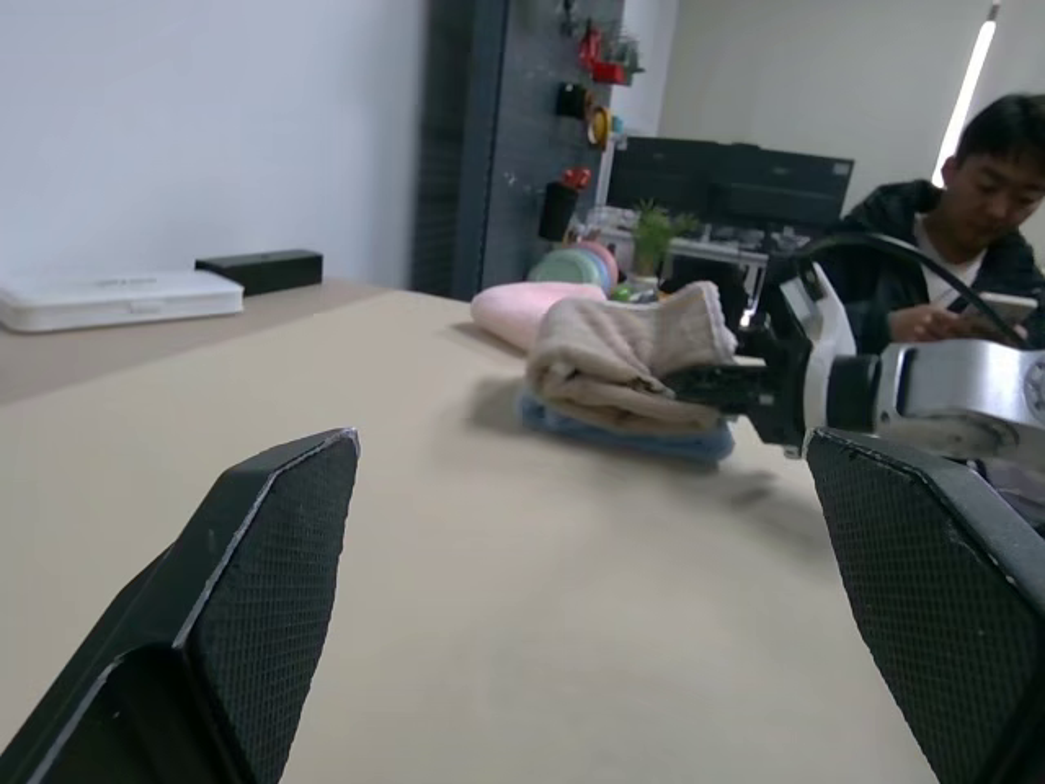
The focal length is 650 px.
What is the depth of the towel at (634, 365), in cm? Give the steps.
Physical size ≈ 14.2 cm
Edge pixels: (528, 380), (734, 352)
Size in pixels = √((734 - 528)² + (380 - 352)²) = 208 px
Depth = focal length · physical size / size in pixels = 650 · 14.2 / 208 = 44.4 cm
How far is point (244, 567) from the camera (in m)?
0.07
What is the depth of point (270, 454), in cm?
8.4
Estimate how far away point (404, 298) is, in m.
0.82
